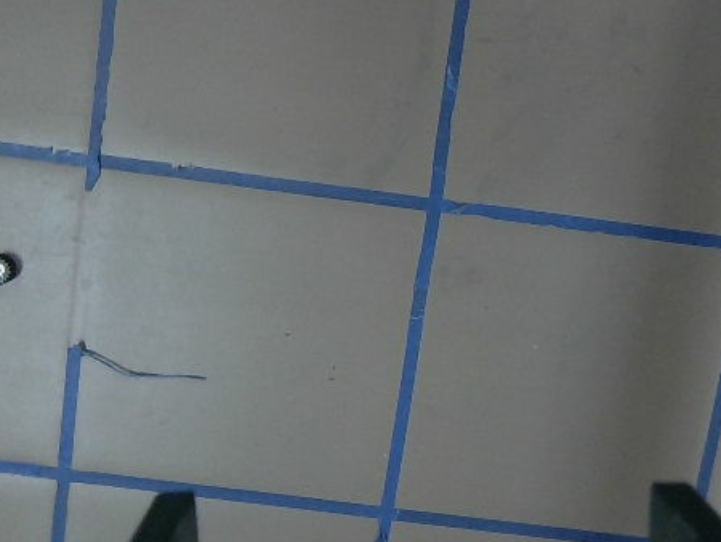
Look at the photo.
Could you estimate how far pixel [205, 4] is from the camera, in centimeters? 50.6 centimeters.
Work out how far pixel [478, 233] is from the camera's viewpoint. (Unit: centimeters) 54.1 centimeters.
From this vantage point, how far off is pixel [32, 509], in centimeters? 57.4 centimeters.
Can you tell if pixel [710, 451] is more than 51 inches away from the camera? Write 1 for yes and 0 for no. 0
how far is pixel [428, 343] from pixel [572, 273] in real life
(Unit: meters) 0.118 meters.
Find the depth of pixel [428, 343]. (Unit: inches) 21.9 inches.
